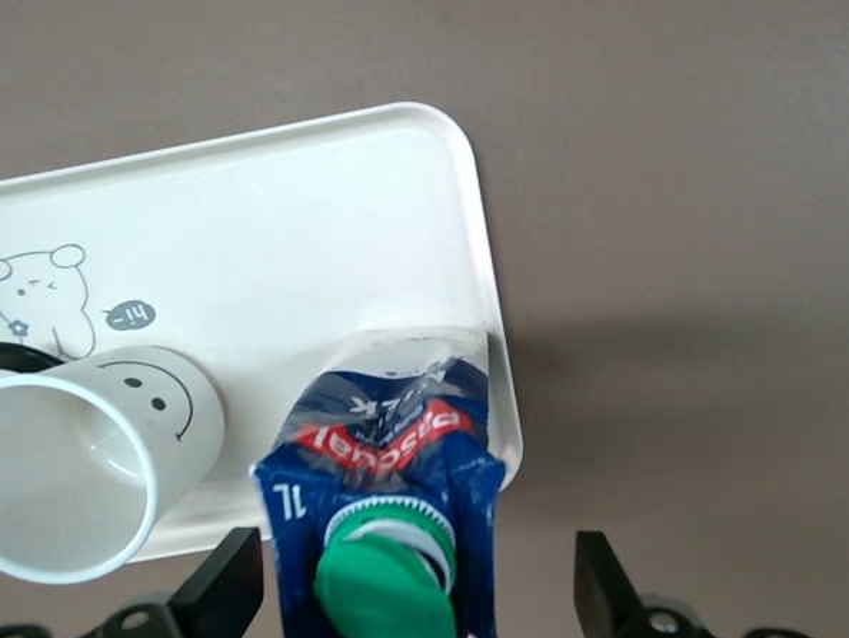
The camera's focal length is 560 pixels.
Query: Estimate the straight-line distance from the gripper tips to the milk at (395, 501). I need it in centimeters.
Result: About 4.5cm straight-line.
